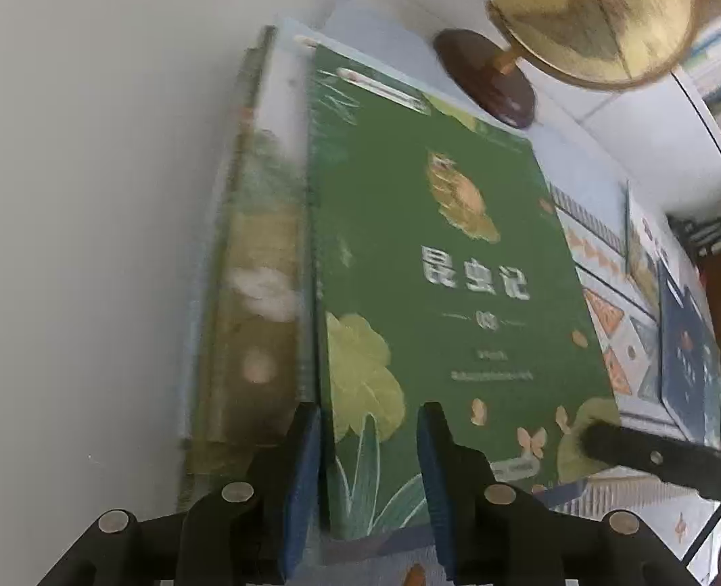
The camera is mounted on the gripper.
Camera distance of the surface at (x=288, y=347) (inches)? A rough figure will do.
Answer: 5 inches
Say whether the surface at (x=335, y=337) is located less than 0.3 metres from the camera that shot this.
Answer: Yes
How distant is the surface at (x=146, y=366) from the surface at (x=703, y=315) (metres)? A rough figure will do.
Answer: 0.83 metres
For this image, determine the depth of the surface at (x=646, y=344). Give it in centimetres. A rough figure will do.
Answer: 37 centimetres
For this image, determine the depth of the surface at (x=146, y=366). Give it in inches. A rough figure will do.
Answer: 6 inches
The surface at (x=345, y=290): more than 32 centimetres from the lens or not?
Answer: No
